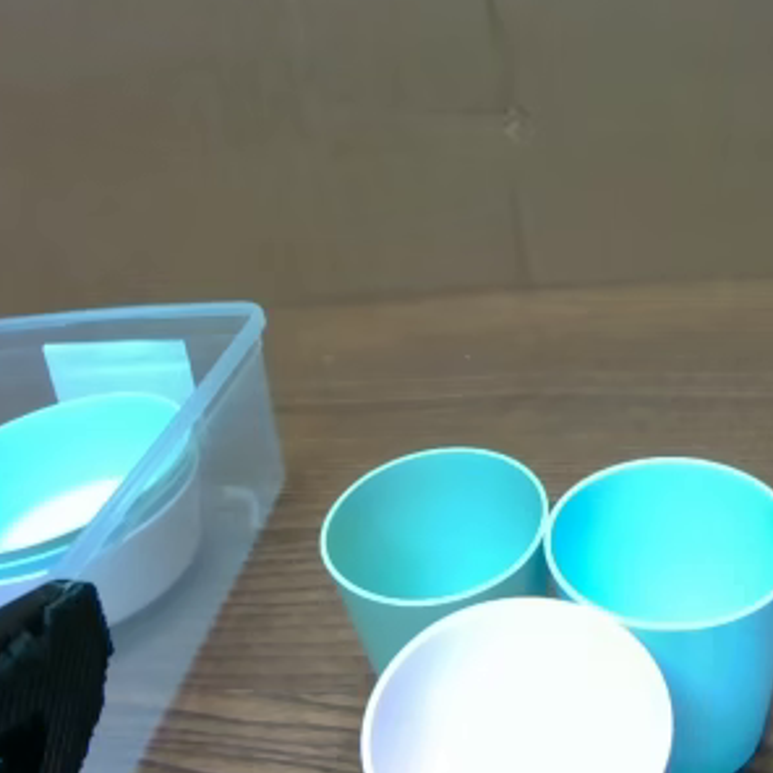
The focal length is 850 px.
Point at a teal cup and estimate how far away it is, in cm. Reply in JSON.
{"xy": [675, 547], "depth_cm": 29.6}
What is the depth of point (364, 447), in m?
0.480
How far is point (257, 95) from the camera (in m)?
0.603
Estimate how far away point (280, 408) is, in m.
0.529
